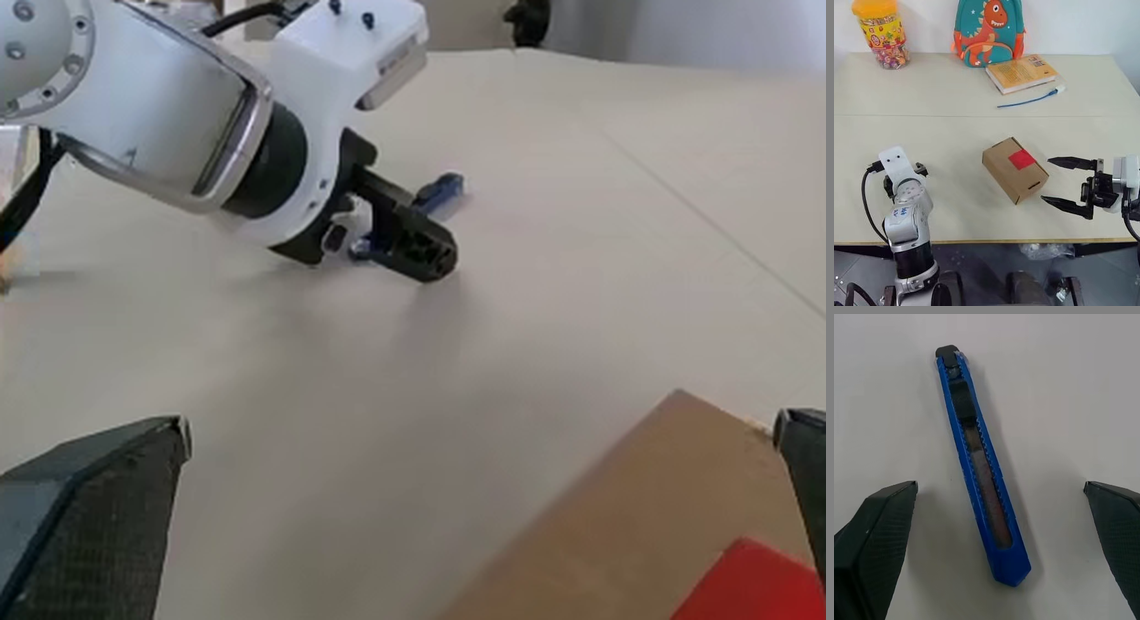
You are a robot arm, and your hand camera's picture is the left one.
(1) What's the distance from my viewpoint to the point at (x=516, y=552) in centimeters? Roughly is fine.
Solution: 22 cm
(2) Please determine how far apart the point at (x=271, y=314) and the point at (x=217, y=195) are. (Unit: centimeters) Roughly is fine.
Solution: 9 cm
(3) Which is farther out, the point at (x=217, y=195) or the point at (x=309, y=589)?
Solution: the point at (x=217, y=195)
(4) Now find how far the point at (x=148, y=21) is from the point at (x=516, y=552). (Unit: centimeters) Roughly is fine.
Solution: 21 cm
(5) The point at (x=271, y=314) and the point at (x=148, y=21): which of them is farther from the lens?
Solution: the point at (x=271, y=314)
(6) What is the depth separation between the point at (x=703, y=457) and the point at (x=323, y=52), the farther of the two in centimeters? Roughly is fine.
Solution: 10 cm
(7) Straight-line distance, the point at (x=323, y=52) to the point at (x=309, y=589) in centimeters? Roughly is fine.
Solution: 22 cm
